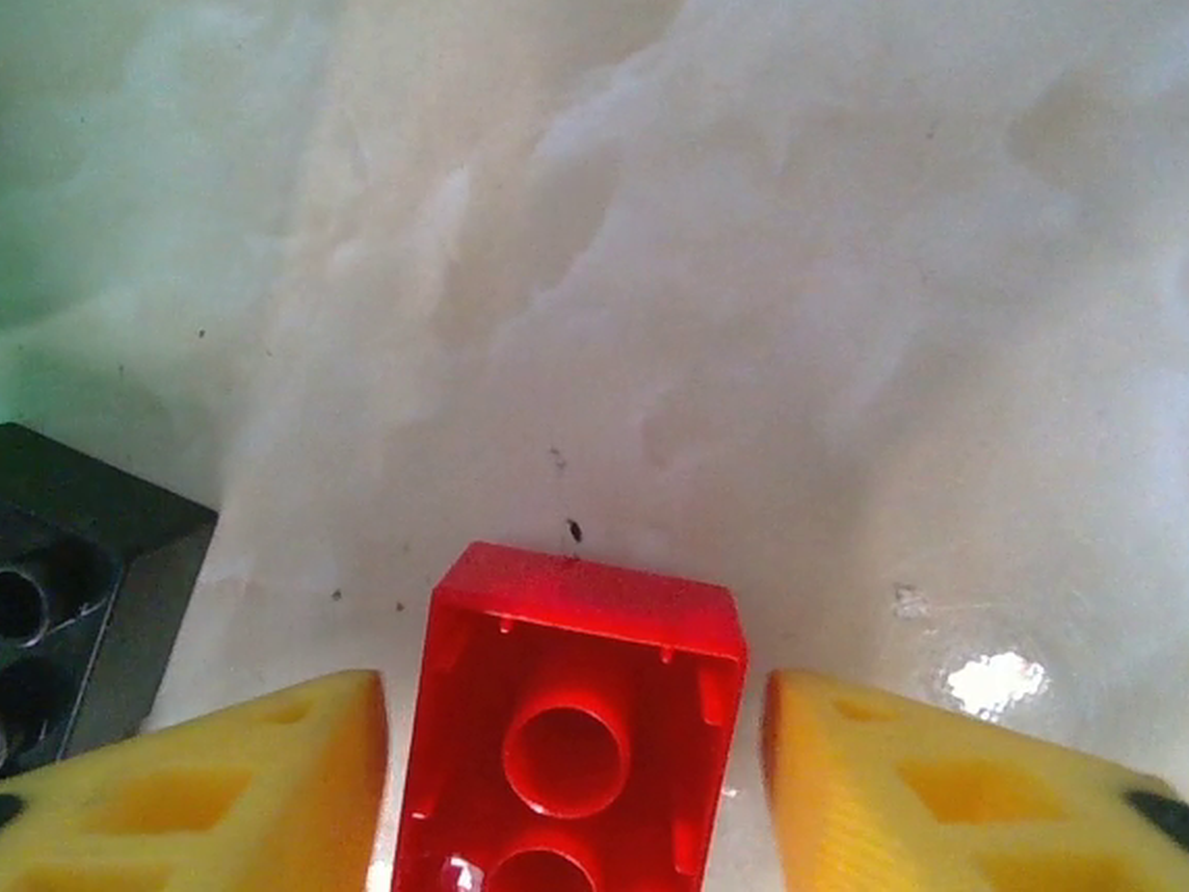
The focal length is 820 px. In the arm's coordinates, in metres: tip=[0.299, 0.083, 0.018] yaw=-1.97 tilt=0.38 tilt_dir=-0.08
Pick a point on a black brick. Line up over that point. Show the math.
Black brick: at (21, 604)
Going straight down, the gripper lands at: (577, 710)
Error right in the image: about -0.060 m
Error up in the image: about 0.014 m
Image right, in the arm's axes = (cos(yaw), sin(yaw)) = (cos(-1.97), sin(-1.97)) = (-0.389, -0.921)
Image up, in the arm's axes = (-sin(yaw), cos(yaw)) = (0.921, -0.389)
Move = error right * image right + error up * image up = -0.060 * (-0.389, -0.921) + 0.014 * (0.921, -0.389) = (0.036, 0.050) m
Target = tip + move = (0.299, 0.083) + (0.036, 0.050) = (0.335, 0.133) m
Distance to move = sqrt(0.036^2 + 0.050^2) = 0.062 m
Lined up to begin with (within 0.02 m)? 0.062 >= 0.02, so no
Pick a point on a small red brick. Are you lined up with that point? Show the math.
Small red brick: at (572, 693)
Going straight down, the gripper lands at: (577, 710)
Error right in the image: about 0.000 m
Error up in the image: about 0.007 m
Image right, in the arm's axes = (cos(yaw), sin(yaw)) = (cos(-1.97), sin(-1.97)) = (-0.389, -0.921)
Image up, in the arm's axes = (-sin(yaw), cos(yaw)) = (0.921, -0.389)
Move = error right * image right + error up * image up = 0.000 * (-0.389, -0.921) + 0.007 * (0.921, -0.389) = (0.006, -0.003) m
Target = tip + move = (0.299, 0.083) + (0.006, -0.003) = (0.305, 0.080) m
Distance to move = sqrt(0.006^2 + (-0.003)^2) = 0.007 m
Lined up (within 0.02 m)? 0.007 < 0.02, so yes
